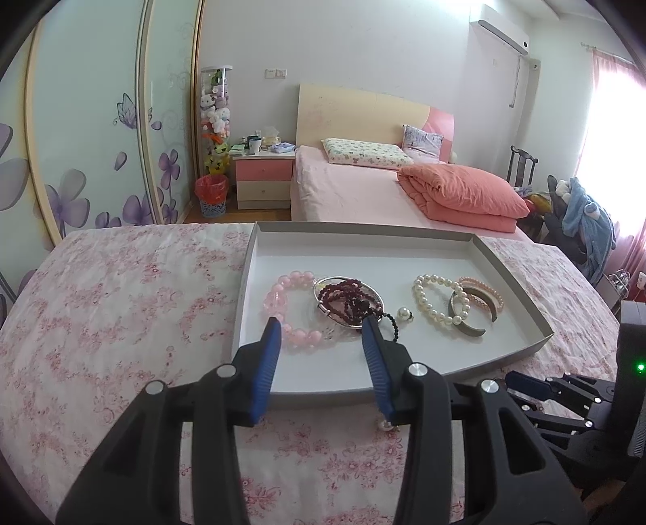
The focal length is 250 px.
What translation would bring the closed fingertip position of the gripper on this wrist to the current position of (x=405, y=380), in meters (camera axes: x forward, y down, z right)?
(-0.058, 0.004, 0.028)

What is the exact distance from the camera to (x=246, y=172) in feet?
5.624

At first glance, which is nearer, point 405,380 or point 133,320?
point 405,380

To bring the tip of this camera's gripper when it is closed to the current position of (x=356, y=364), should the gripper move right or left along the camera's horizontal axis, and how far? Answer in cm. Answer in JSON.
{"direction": "right", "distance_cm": 2.9}

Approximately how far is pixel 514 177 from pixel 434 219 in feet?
6.027

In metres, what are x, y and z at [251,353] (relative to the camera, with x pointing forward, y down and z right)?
(0.088, 0.034, -0.027)

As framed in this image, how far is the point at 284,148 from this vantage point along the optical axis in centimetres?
176.4

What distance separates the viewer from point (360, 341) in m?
0.209

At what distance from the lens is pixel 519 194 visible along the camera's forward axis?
5.772 feet

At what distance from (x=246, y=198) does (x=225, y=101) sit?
2.664ft

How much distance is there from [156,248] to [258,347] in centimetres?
27.7

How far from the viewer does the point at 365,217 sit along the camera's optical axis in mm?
1055

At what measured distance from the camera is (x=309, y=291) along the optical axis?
0.815 feet

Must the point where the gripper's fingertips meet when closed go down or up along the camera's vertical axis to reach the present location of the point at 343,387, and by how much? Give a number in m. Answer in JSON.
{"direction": "down", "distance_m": 0.060}

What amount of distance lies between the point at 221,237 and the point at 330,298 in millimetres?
181

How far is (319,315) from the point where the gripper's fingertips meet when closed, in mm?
94

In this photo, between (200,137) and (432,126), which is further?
(432,126)

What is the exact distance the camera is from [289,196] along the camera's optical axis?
1.887 metres

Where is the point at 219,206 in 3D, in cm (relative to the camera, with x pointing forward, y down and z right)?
(174.2, -43.2, -77.8)

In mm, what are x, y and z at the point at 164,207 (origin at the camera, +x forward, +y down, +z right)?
(1361, -365, -1037)

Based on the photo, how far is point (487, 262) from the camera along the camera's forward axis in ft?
0.998

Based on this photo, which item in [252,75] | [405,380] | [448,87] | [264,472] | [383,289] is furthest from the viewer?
[448,87]

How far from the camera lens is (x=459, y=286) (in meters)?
0.250

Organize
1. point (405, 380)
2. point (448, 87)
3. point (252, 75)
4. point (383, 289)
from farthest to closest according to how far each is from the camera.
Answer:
point (448, 87) → point (252, 75) → point (383, 289) → point (405, 380)

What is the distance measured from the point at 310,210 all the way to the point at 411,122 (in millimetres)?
1541

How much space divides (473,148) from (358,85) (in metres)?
1.443

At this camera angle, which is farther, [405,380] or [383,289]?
[383,289]
